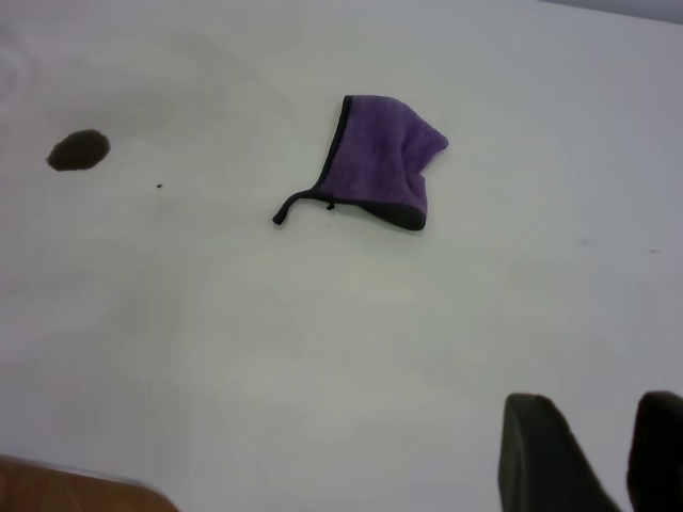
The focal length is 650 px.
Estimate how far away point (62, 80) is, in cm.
62.0
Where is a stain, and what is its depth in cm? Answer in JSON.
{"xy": [77, 150], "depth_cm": 58.1}
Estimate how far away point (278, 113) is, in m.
0.61
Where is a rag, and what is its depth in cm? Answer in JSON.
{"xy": [383, 159], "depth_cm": 57.0}
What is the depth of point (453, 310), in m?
0.52
